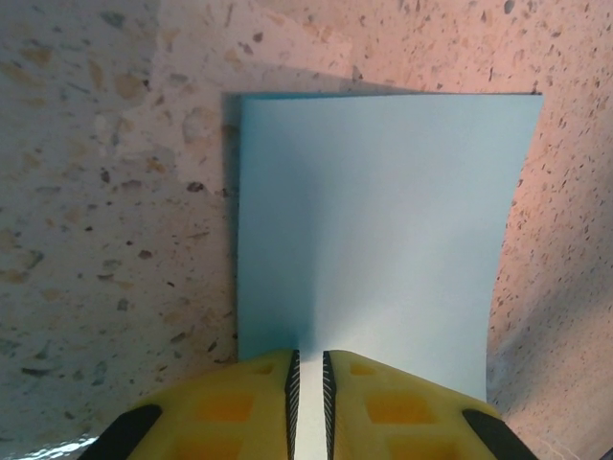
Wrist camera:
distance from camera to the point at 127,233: 0.060 m.
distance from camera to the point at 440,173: 0.094 m.
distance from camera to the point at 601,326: 0.243 m.
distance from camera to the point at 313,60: 0.066 m.
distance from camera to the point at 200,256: 0.069 m.
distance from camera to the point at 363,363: 0.080 m.
